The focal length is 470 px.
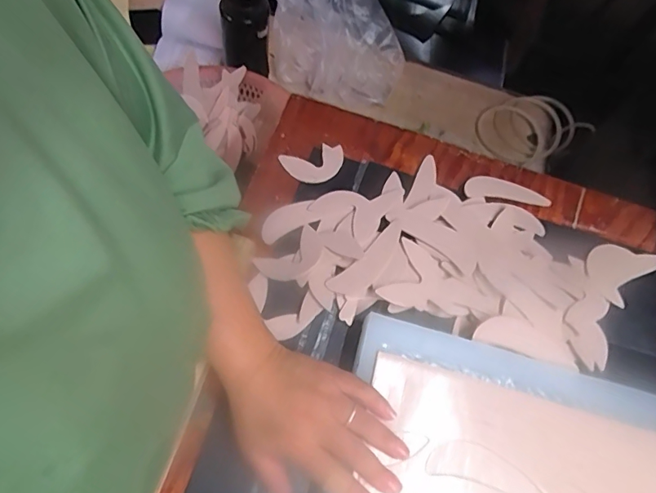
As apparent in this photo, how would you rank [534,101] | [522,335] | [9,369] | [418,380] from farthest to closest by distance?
[534,101] → [522,335] → [418,380] → [9,369]

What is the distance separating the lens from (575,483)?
15.20 inches

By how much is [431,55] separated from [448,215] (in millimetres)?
824

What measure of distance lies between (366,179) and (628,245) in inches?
11.91

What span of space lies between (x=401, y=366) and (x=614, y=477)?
0.653ft

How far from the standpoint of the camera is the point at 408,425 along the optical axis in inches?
15.14

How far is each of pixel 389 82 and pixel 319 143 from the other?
43.9 cm

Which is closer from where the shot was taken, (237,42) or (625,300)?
(625,300)

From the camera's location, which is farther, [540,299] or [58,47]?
[540,299]

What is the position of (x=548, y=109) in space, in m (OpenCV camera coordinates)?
(0.426, -0.264, 0.911)

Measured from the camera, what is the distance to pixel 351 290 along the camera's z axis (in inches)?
17.79

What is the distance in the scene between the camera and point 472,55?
4.107ft

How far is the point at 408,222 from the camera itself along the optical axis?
488 millimetres

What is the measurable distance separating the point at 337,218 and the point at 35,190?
12.45 inches

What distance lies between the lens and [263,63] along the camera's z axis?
2.446ft

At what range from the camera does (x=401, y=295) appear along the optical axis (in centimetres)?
44.5

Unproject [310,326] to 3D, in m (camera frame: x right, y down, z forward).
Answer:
(-0.017, 0.076, 0.449)

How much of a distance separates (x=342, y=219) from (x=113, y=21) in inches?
10.51

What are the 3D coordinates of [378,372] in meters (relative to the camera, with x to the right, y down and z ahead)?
(0.042, 0.106, 0.397)

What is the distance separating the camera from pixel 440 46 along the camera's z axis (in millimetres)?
1173

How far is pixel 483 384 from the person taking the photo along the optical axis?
410mm

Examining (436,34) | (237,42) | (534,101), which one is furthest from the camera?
(436,34)

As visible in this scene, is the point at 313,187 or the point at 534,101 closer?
the point at 313,187
